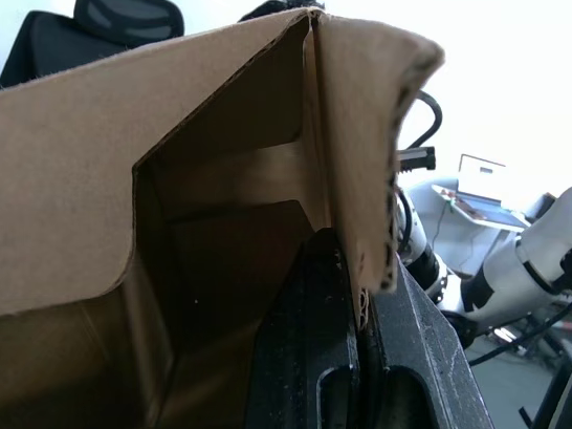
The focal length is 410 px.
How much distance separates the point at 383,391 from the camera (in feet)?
0.201

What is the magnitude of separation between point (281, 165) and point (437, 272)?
28.7 centimetres

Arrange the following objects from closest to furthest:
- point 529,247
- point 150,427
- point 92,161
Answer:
point 92,161, point 150,427, point 529,247

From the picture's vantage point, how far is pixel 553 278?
32.1 centimetres

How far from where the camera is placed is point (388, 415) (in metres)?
0.062

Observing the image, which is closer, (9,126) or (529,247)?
(9,126)

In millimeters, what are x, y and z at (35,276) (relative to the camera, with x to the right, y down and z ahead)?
(-36, 9, 60)

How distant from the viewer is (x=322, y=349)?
63 mm

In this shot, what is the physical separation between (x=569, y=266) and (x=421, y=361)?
1.055 ft

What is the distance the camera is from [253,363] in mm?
63

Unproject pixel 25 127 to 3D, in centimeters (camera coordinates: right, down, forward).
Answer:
(-3.8, -1.3, 6.1)

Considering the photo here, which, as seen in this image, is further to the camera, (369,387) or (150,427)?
(150,427)

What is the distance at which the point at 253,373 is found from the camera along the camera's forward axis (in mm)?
61

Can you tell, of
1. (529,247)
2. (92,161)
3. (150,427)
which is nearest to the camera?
(92,161)

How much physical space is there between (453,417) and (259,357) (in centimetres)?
2.9

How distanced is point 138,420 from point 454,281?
361 millimetres

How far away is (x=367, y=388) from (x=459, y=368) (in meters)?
0.014

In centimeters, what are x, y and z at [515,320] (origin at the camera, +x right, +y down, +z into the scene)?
(20.7, 9.5, 36.5)

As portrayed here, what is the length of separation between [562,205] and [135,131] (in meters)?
0.352

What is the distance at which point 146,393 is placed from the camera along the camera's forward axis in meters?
0.101

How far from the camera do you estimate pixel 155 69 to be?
61 mm

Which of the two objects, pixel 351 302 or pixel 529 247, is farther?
pixel 529 247

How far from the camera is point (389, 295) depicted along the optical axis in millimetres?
70
